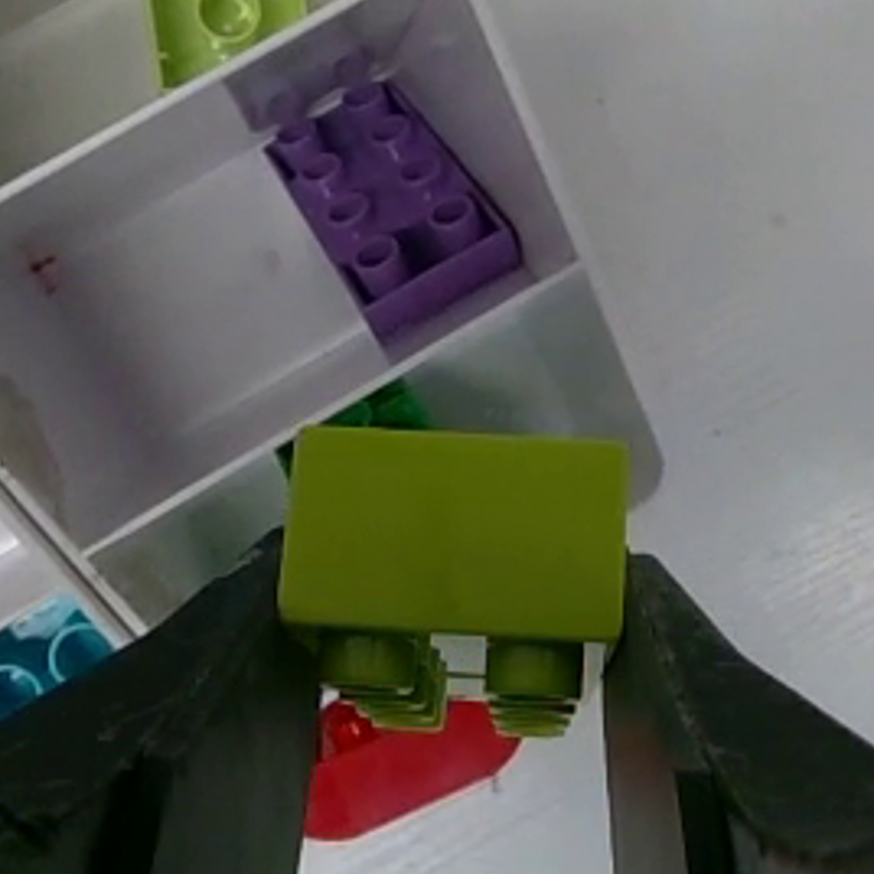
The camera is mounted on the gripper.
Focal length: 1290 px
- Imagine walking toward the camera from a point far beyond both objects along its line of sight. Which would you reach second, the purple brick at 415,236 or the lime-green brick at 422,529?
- The lime-green brick
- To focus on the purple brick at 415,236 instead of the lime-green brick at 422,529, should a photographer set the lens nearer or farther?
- Farther
